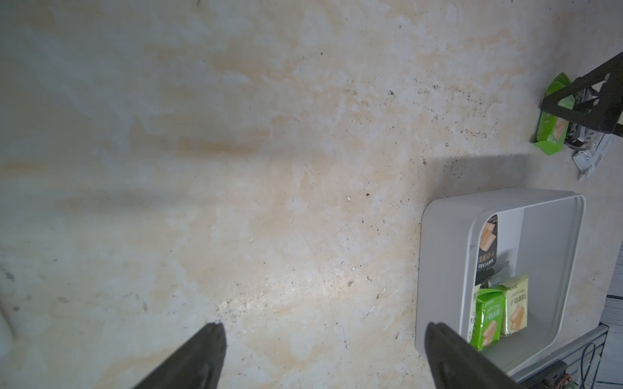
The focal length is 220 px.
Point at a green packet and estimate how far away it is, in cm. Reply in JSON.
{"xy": [490, 300], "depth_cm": 24.7}
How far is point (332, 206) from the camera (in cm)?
18.9
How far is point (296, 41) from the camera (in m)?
0.156
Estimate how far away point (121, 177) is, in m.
0.132
